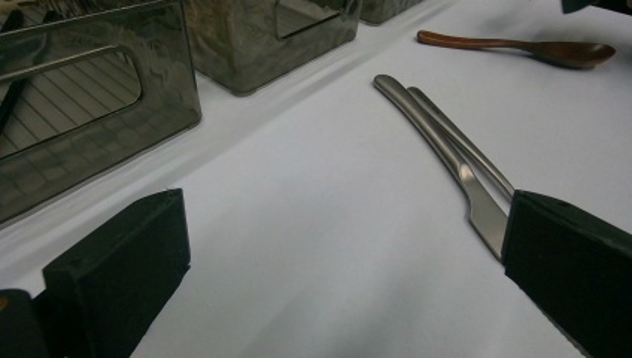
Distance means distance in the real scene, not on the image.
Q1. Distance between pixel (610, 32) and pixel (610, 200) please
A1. 30.1 cm

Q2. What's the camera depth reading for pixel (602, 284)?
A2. 6.3 cm

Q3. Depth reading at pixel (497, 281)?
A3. 15.3 cm

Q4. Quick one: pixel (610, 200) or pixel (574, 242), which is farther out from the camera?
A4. pixel (610, 200)

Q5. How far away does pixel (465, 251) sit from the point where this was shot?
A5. 16.3 cm

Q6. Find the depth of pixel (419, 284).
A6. 15.0 cm

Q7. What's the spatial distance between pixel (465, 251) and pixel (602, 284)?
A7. 10.3 cm

